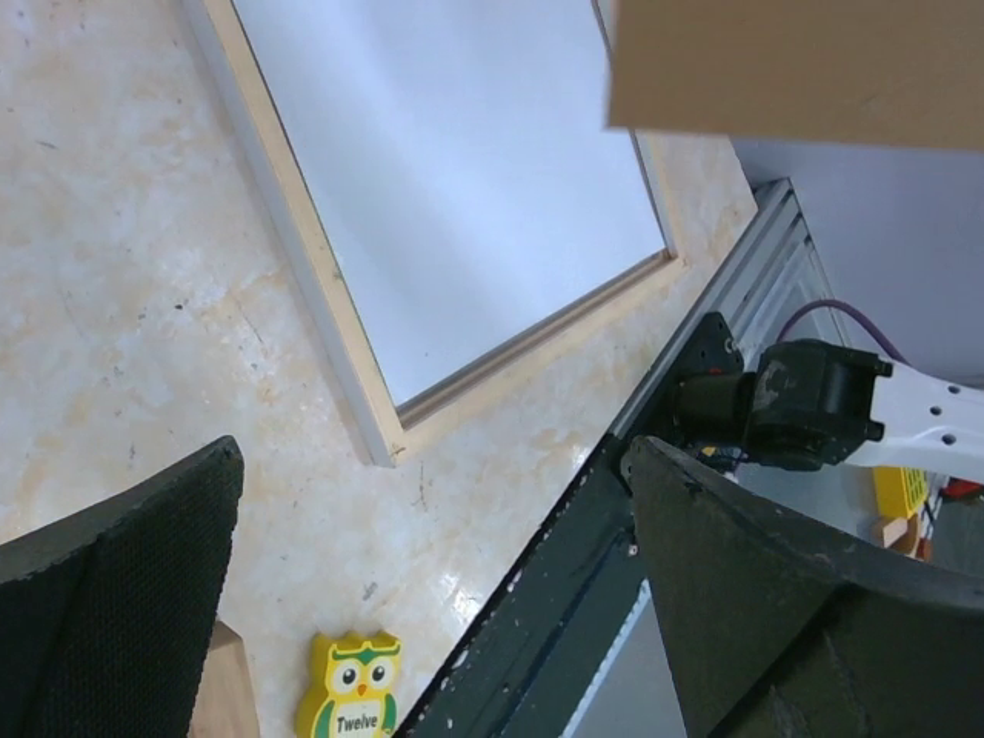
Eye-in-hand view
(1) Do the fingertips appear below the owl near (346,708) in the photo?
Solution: no
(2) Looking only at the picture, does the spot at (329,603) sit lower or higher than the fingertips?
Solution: lower
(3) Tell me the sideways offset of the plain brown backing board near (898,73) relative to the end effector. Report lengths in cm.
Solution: right: 16.3
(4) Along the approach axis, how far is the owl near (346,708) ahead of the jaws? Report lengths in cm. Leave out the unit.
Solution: 0.9
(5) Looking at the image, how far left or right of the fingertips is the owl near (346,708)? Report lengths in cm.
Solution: left: 4.9
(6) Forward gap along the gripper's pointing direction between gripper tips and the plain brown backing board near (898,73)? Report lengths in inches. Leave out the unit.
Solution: 5.9
